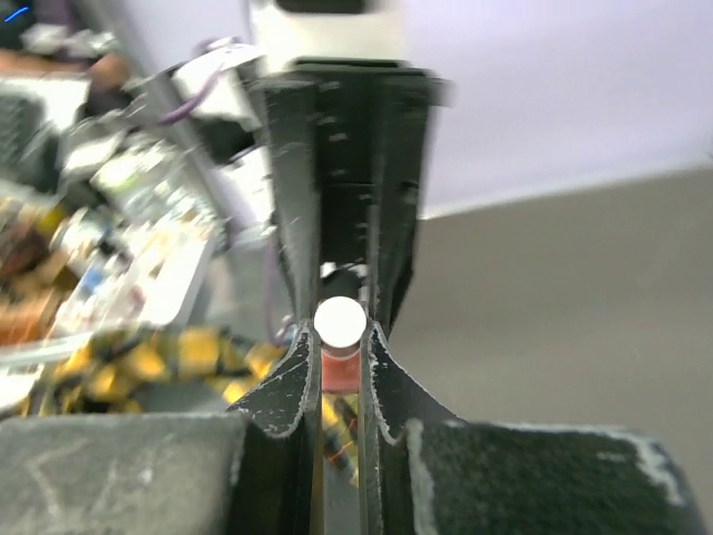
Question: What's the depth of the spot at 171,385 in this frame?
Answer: 73.4cm

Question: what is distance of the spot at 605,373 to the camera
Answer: 59.4cm

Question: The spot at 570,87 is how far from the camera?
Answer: 76.1cm

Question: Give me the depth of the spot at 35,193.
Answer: 60.4cm

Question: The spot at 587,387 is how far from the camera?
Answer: 58.8cm

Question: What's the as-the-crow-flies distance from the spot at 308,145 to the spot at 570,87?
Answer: 75.8cm

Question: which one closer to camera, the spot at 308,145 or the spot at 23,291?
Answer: the spot at 308,145

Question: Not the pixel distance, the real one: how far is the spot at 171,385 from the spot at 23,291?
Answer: 181.3cm

